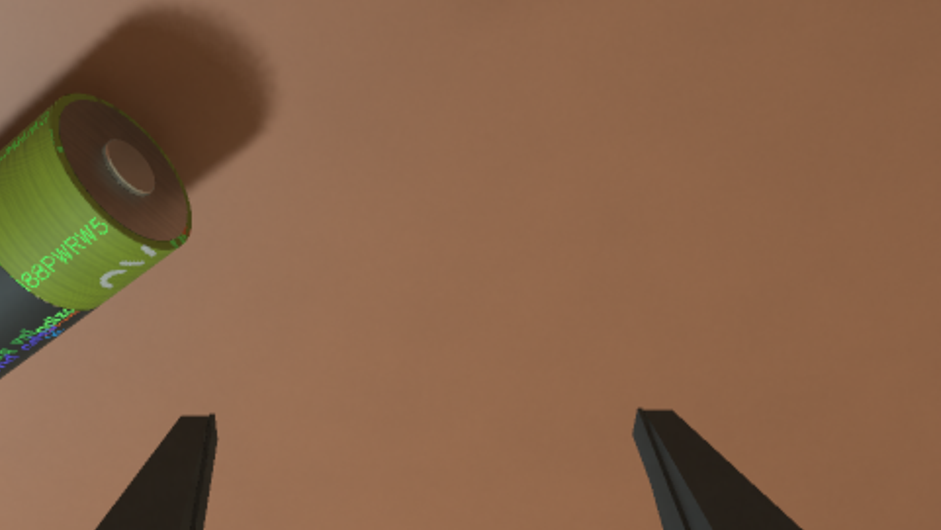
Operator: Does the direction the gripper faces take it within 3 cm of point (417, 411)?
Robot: no
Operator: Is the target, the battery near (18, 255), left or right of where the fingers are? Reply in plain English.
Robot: To bring the tool in line with the battery near (18, 255), nudge it left.
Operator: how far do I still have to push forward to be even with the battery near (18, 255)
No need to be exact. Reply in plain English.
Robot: Only counting the approach direction, the battery near (18, 255) is forward of the fingertip plane by 4 cm.
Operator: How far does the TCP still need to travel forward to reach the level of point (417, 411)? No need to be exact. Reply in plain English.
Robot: Counting only the direction the gripper points, point (417, 411) is ahead of the jaw tips by 8 cm.
